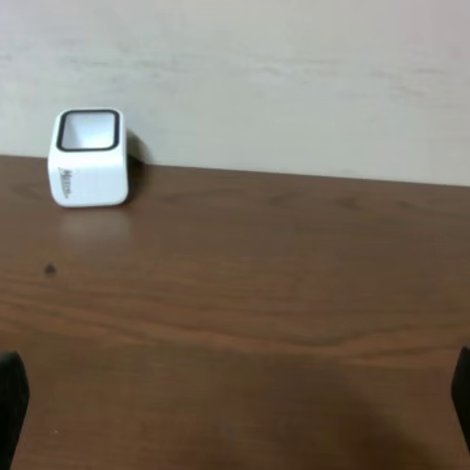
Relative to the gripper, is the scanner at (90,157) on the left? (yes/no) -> Yes.
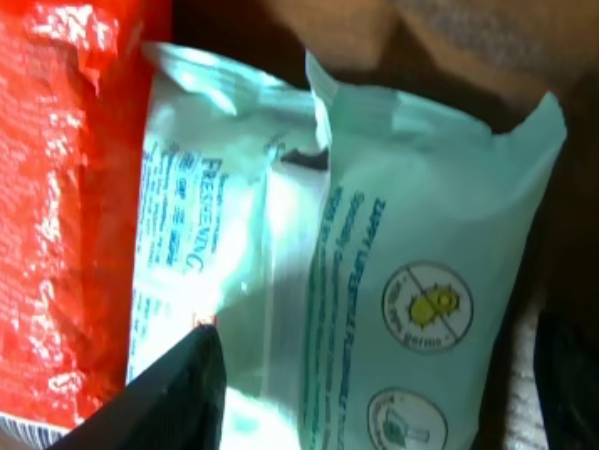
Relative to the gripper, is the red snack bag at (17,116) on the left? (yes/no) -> Yes.
